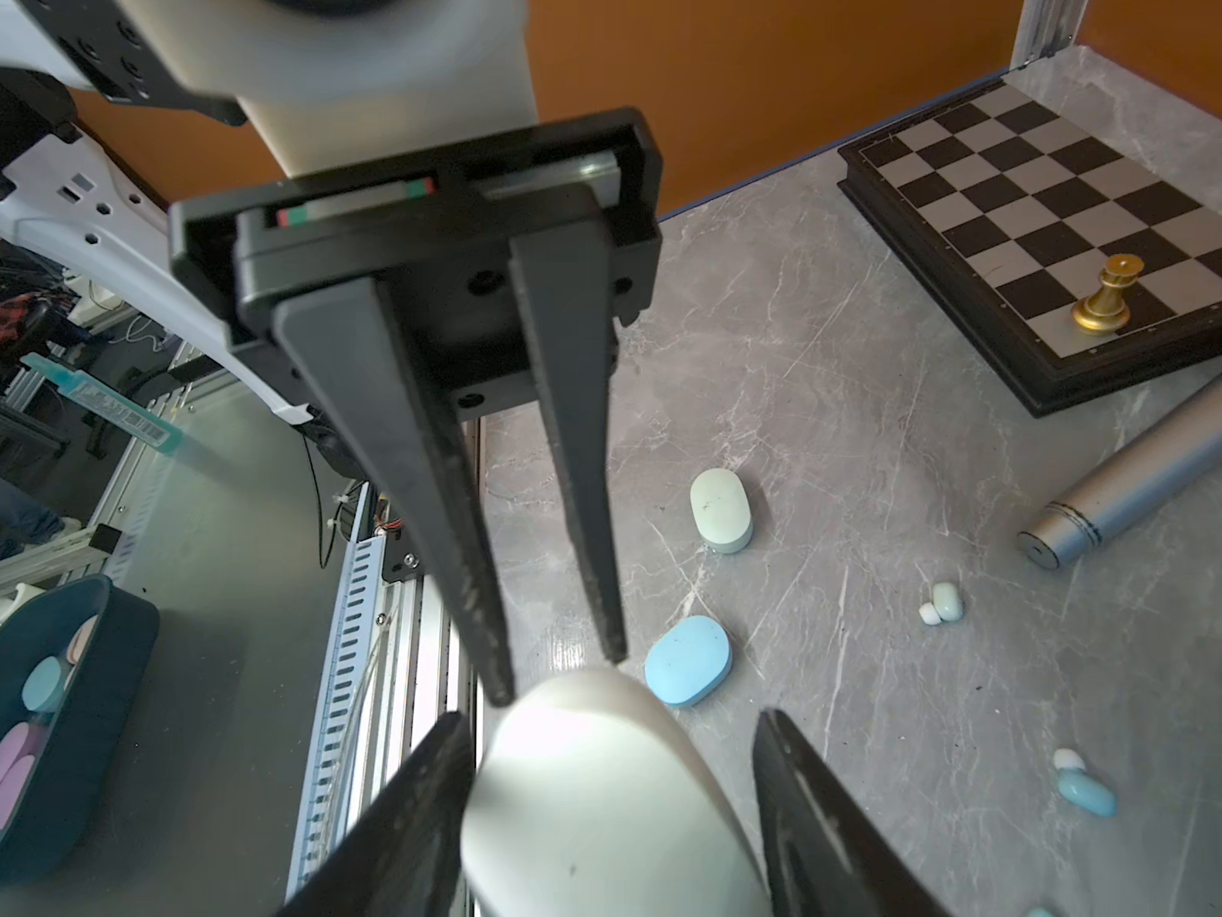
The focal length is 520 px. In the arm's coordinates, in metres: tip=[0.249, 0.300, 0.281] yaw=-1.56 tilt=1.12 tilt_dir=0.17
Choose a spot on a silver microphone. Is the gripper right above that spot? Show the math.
Silver microphone: pixel (1210, 423)
Going straight down, the gripper lands at: (605, 734)
Gap right in the picture ≈ 0.291 m
Gap up in the picture ≈ 0.165 m
Picture right, in the arm's axes = (cos(yaw), sin(yaw)) = (cos(-1.56), sin(-1.56)) = (0.011, -1.000)
Picture up, in the arm's axes = (-sin(yaw), cos(yaw)) = (1.000, 0.011)
Move = gap right · picture right + gap up · picture up = 0.291 · (0.011, -1.000) + 0.165 · (1.000, 0.011) = (0.168, -0.289) m
Target = tip + move = (0.249, 0.300) + (0.168, -0.289) = (0.417, 0.011) m
Length of the move = √(0.168² + (-0.289)²) = 0.334 m
Lined up (within 0.02 m)? 0.334 ≥ 0.02, so no
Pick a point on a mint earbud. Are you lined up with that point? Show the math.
Mint earbud: pixel (942, 604)
Going straight down, the gripper lands at: (605, 734)
Gap right in the picture ≈ 0.130 m
Gap up in the picture ≈ 0.092 m
Picture right, in the arm's axes = (cos(yaw), sin(yaw)) = (cos(-1.56), sin(-1.56)) = (0.011, -1.000)
Picture up, in the arm's axes = (-sin(yaw), cos(yaw)) = (1.000, 0.011)
Move = gap right · picture right + gap up · picture up = 0.130 · (0.011, -1.000) + 0.092 · (1.000, 0.011) = (0.093, -0.129) m
Target = tip + move = (0.249, 0.300) + (0.093, -0.129) = (0.342, 0.171) m
Length of the move = √(0.093² + (-0.129)²) = 0.159 m
Lined up (within 0.02 m)? 0.159 ≥ 0.02, so no
